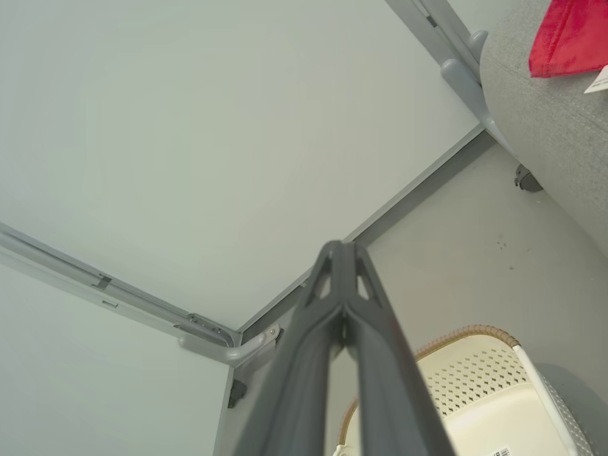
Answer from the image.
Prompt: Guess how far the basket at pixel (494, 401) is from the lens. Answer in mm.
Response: ~490 millimeters

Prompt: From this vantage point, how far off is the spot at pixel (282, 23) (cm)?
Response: ~65 centimeters

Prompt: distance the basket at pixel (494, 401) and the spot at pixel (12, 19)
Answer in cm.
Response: ~101 centimeters

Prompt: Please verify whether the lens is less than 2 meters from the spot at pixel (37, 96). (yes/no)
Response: yes

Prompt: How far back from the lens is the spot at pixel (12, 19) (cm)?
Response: ~65 centimeters

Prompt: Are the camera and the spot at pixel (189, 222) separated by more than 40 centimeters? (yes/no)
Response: yes

